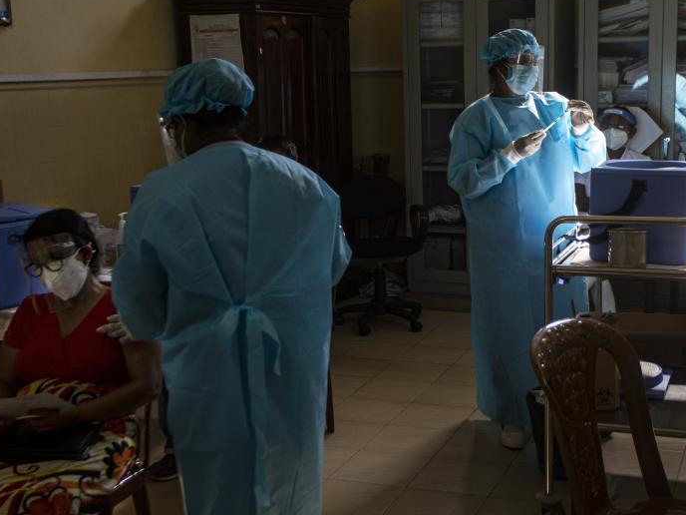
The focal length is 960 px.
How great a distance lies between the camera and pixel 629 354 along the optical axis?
7.32ft

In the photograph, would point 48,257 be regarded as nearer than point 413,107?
Yes

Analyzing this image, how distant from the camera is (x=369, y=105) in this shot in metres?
6.08

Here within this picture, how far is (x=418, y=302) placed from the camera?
5449mm

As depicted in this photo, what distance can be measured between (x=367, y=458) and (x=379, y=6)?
3.31 meters

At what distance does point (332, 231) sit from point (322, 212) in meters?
0.07

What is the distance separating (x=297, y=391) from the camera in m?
2.16

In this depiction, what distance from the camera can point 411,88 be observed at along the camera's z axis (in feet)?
18.2

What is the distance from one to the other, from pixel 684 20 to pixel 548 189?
203cm

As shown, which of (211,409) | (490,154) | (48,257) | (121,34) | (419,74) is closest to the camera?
(211,409)

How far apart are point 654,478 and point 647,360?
2.85 feet

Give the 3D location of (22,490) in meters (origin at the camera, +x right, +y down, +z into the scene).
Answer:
(-0.75, 0.55, 2.32)

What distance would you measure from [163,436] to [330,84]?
2.43 metres

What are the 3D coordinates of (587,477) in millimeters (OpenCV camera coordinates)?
(547, 491, 2133)

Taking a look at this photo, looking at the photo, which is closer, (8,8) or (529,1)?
(8,8)

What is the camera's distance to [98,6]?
446 cm

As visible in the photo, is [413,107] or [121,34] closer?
[121,34]

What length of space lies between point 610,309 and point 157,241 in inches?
86.9

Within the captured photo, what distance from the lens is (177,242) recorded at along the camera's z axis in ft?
6.66

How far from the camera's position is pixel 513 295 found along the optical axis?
3.48 m

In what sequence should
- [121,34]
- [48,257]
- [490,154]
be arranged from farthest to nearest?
[121,34], [490,154], [48,257]

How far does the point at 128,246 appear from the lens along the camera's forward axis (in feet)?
6.84

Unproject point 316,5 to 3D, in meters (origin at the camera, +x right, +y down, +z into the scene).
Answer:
(-0.15, -1.39, 5.29)
